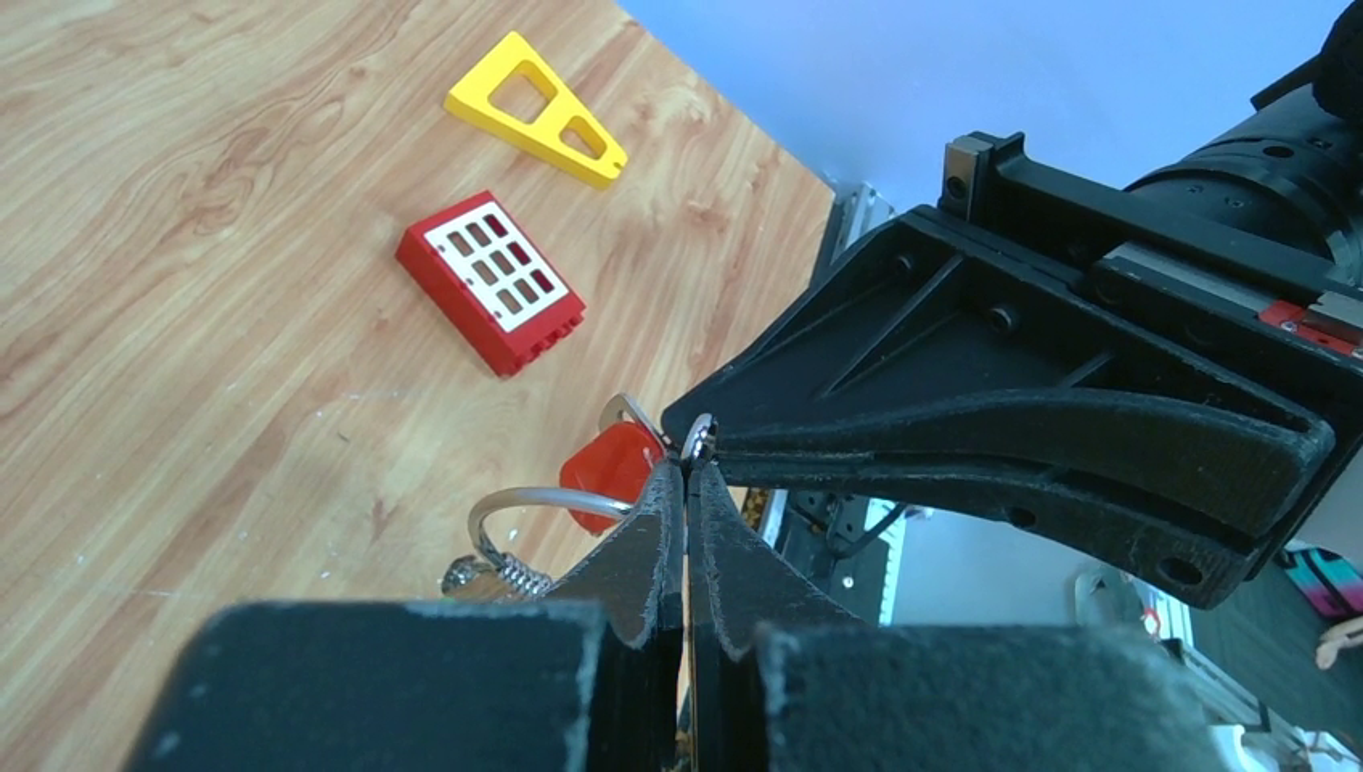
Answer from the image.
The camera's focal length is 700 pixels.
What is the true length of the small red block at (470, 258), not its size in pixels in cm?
10.0
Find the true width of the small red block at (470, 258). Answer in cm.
6.8
